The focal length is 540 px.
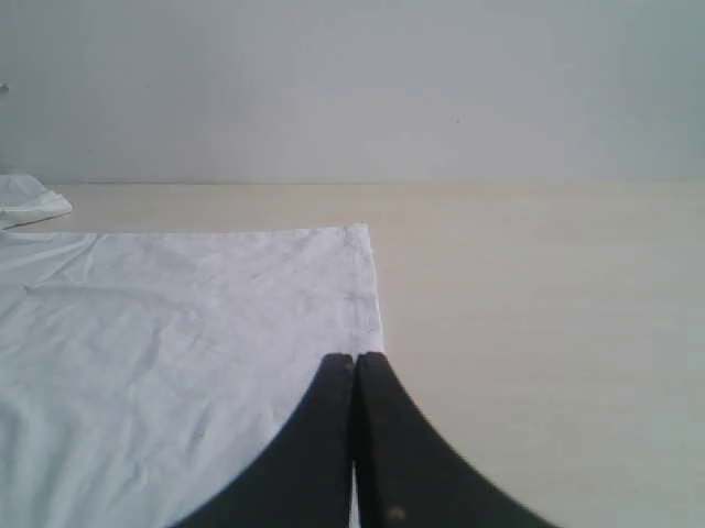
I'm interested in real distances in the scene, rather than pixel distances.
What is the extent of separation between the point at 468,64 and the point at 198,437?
1.491 ft

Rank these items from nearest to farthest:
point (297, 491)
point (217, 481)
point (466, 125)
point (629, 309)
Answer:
point (297, 491), point (217, 481), point (629, 309), point (466, 125)

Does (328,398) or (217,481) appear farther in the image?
(217,481)

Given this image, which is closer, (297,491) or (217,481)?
(297,491)

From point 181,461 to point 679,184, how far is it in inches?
23.90

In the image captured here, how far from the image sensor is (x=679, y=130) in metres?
0.60

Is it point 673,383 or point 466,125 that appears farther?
point 466,125

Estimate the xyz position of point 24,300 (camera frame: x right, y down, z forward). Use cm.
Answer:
(-27.4, 4.7, 46.0)

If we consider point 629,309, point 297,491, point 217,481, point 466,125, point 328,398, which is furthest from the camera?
point 466,125

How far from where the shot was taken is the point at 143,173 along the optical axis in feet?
2.23

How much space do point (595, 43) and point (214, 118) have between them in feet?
1.37

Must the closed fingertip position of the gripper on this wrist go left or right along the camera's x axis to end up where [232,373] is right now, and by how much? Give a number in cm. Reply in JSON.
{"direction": "left", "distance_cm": 8.3}

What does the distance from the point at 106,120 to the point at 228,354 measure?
1.261 feet

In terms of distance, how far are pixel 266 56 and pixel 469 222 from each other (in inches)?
11.15

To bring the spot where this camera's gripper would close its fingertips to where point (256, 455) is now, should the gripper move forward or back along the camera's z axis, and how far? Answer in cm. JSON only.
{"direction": "forward", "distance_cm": 20.7}

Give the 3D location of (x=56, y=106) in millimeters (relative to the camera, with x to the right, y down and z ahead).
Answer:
(-342, -161, 637)

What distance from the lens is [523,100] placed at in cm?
60.0

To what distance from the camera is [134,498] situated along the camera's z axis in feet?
1.00

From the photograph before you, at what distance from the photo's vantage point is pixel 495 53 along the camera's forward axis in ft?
1.89

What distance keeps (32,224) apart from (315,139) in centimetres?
32.3

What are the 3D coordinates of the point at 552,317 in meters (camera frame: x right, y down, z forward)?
(0.160, 0.058, 0.433)

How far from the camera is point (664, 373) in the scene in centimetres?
37.8

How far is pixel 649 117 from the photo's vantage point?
597mm

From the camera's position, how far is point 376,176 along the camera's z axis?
66.3 cm

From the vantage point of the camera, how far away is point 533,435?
0.34 metres

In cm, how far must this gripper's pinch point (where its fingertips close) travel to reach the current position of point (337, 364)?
1.4

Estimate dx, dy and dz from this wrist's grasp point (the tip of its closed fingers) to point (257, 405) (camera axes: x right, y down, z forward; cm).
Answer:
(-6.1, 7.5, 24.1)
